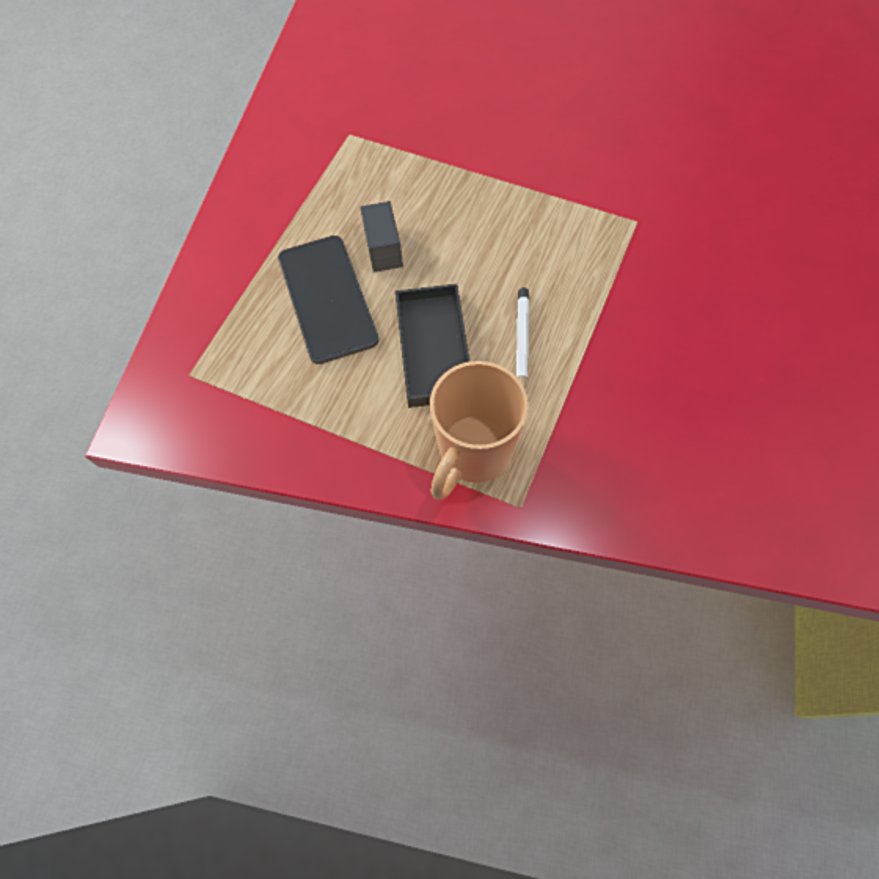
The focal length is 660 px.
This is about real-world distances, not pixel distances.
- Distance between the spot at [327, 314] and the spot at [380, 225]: 10.4cm
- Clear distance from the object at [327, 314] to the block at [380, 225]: 1.8cm
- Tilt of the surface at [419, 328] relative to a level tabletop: 0°
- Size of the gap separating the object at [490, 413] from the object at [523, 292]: 3.2cm
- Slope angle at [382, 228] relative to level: 0°
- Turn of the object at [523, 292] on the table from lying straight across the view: 86°
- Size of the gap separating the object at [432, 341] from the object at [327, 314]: 2.1cm
